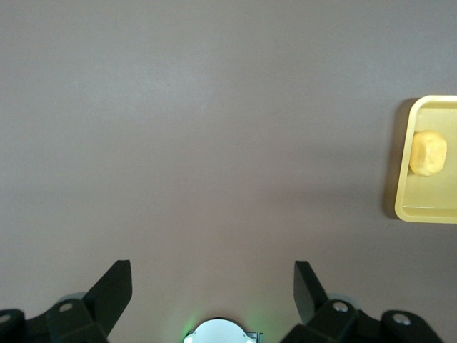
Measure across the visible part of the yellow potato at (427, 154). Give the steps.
Physical size ~ 9.0 cm
Opposite edges: (425, 176), (431, 130)
Size in the image = sqrt((431 - 425)**2 + (176 - 130)**2) = 46 px
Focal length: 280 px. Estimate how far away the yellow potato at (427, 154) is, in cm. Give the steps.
Depth = focal length * physical size / size in the image = 280 * 9.0 / 46 = 54.8 cm
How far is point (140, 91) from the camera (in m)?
0.589
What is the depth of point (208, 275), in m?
0.664
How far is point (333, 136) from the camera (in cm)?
58.2
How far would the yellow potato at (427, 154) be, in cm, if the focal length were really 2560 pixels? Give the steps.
Depth = focal length * physical size / size in the image = 2560 * 9.0 / 46 = 500.9 cm
